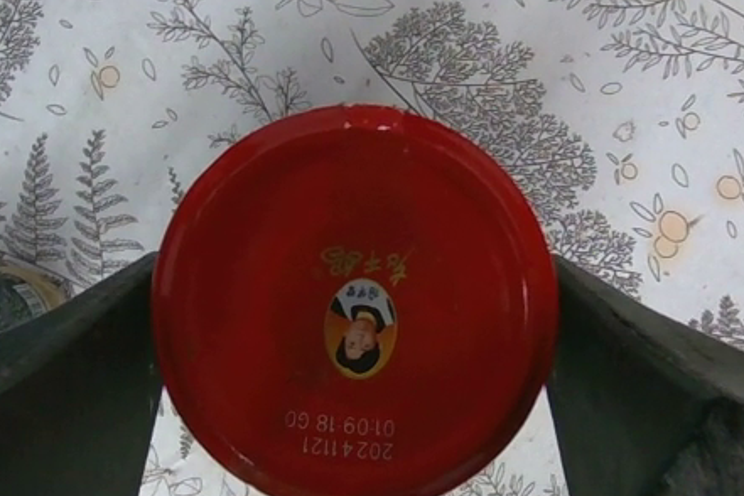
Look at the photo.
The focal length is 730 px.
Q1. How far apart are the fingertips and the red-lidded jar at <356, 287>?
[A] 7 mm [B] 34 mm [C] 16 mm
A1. B

